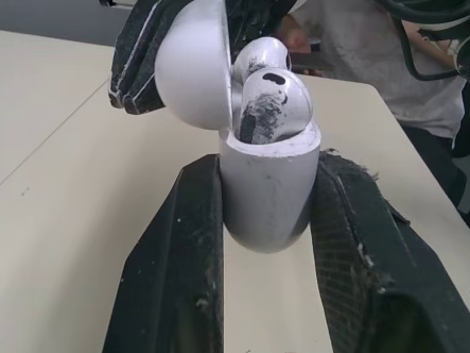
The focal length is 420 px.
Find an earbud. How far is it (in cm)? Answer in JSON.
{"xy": [277, 112], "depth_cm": 7.7}
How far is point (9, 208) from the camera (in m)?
0.302
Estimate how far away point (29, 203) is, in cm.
30.9
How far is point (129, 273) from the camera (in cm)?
6.3
